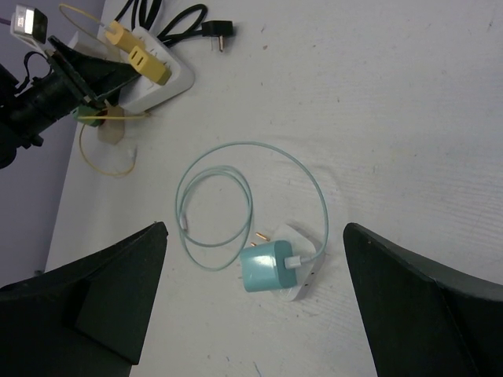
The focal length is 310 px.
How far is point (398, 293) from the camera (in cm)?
9.2
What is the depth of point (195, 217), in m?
0.409
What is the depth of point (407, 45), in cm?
26.4
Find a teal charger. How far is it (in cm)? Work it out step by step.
Position in the image: (267, 266)
Edge pixels: (264, 244), (271, 290)
Size in pixels = sqrt((271 - 264)**2 + (290 - 244)**2) = 47 px
True size ~ 4.1 cm
Distance = focal length * true size / size in pixels = 310 * 4.1 / 47 = 27.0 cm
